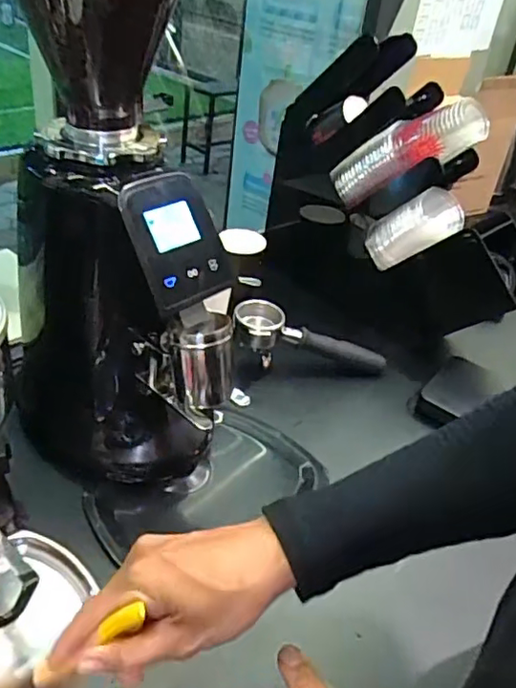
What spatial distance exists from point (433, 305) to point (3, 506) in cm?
79.2

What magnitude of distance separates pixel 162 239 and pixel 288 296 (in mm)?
549

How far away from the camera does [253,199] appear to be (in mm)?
2064

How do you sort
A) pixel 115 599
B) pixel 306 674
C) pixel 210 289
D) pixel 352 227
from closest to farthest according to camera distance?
pixel 115 599 → pixel 306 674 → pixel 210 289 → pixel 352 227

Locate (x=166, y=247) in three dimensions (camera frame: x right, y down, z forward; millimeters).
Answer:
(-78, -83, 489)

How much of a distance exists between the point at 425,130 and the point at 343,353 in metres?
0.324

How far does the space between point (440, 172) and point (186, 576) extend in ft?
2.183

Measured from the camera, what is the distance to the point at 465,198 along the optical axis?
1344mm

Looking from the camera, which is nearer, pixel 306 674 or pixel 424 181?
pixel 306 674

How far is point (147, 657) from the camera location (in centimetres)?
35.0

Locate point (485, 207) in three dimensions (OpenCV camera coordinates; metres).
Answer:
(0.546, -0.330, 1.396)

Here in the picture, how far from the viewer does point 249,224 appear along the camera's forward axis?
7.097ft

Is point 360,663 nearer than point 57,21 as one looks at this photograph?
No

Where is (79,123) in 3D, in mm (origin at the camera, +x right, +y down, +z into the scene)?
(-152, -187, 480)

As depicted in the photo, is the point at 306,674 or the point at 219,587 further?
the point at 306,674

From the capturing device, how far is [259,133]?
1954 millimetres

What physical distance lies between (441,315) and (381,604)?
0.627 m

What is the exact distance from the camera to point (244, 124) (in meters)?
1.998

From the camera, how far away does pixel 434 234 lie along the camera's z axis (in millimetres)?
820

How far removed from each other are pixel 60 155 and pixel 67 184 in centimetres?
2.5

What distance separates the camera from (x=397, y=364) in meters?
1.052

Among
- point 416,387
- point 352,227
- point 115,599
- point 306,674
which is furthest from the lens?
point 352,227

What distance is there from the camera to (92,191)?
1.579 ft
